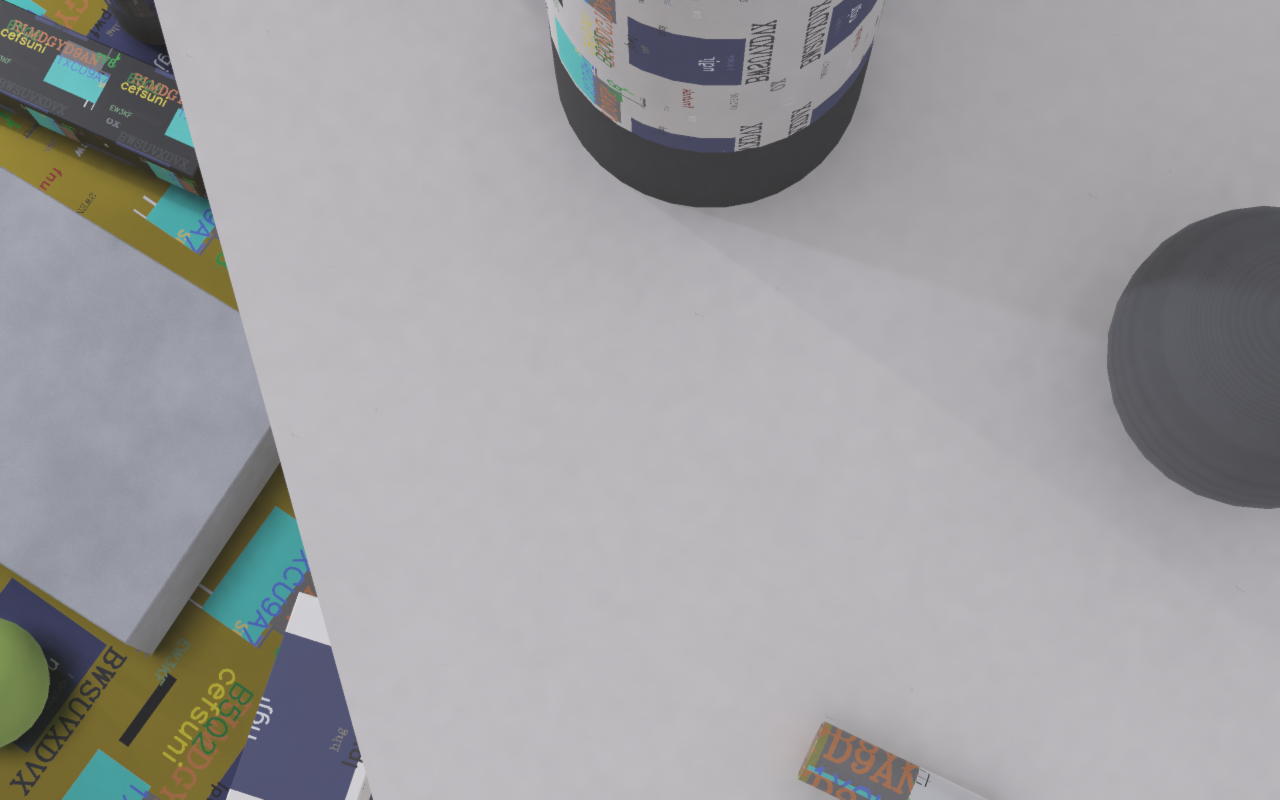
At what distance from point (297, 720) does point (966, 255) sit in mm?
604

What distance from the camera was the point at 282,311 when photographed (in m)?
0.498

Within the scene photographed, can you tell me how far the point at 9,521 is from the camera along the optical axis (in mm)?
1064

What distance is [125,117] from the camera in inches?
44.55

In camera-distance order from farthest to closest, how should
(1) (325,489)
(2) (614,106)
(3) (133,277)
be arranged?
(3) (133,277) → (1) (325,489) → (2) (614,106)

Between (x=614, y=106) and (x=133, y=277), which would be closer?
(x=614, y=106)

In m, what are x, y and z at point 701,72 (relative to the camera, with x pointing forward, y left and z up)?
(0.418, -0.012, 0.066)

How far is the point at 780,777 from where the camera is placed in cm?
47.3

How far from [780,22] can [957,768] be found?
180mm

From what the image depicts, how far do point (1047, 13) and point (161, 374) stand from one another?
671mm

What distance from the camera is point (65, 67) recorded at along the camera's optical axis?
3.734ft

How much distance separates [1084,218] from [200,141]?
216mm

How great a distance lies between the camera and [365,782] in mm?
1014

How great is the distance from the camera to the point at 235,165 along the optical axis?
19.94 inches

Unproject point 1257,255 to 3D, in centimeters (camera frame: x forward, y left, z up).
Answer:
(43.4, -12.9, 3.0)

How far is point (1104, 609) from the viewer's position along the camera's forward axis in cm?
48.1

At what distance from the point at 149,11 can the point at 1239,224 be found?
816 mm

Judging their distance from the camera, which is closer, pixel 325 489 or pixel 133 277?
pixel 325 489

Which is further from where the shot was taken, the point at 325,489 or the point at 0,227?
the point at 0,227

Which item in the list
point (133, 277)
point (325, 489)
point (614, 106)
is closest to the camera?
point (614, 106)

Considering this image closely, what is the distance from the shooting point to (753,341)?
49.6 cm

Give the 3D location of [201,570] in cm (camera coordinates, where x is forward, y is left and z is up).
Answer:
(110.2, 23.3, -9.0)

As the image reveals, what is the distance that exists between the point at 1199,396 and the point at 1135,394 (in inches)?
0.68
